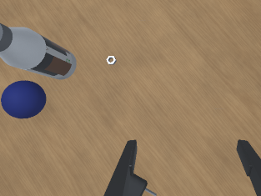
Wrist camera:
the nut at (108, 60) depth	13.6 inches
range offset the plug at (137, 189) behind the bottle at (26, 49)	1.7 inches
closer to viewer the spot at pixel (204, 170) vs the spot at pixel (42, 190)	the spot at pixel (204, 170)
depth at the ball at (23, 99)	12.6 inches
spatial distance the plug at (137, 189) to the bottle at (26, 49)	8.9 inches
